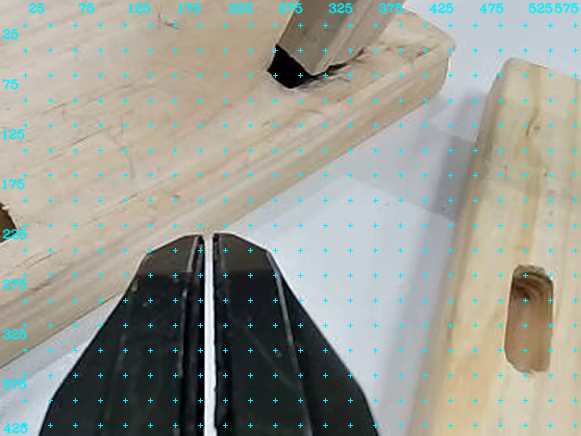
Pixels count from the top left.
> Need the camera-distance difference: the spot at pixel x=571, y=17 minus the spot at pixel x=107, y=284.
4.9 inches.
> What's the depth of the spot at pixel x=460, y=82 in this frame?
8.8 inches.
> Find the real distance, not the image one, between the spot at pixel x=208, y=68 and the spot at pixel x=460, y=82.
4.4 inches.
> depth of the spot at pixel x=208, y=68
6.8 inches.
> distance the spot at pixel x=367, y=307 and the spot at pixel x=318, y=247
1.0 inches.
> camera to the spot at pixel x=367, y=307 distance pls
6.3 inches.
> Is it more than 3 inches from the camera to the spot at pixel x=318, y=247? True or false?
True.
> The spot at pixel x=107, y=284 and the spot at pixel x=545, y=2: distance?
9.9 inches.
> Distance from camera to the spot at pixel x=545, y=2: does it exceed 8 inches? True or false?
True.
